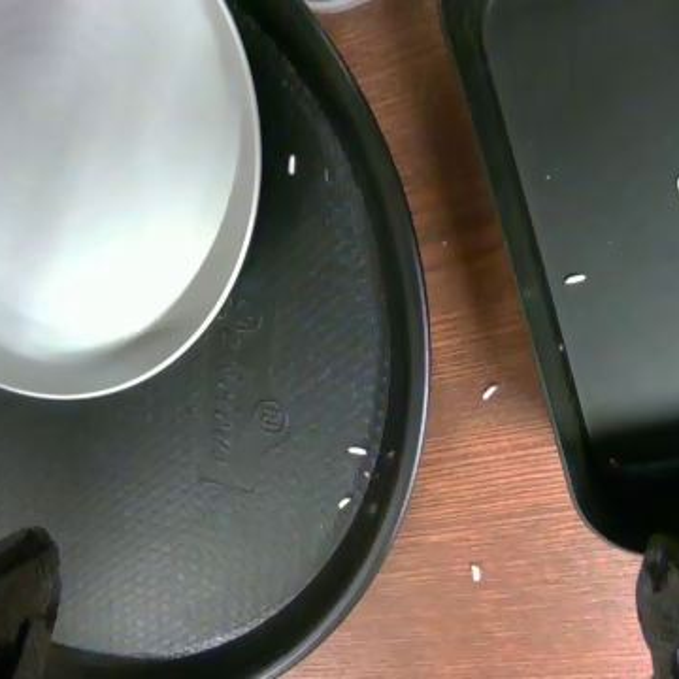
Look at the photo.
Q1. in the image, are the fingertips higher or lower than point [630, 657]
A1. In the image, the fingertips appear higher than point [630, 657].

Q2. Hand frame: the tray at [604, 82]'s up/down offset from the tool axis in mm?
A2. Looks like 65mm up.

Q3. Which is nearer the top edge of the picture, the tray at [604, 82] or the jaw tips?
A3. The tray at [604, 82] is nearer the top of the picture than the jaw tips.

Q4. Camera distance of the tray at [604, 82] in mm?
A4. Its depth is about 186mm.

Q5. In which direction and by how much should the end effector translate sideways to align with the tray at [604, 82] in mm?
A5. It comes to 78mm right.

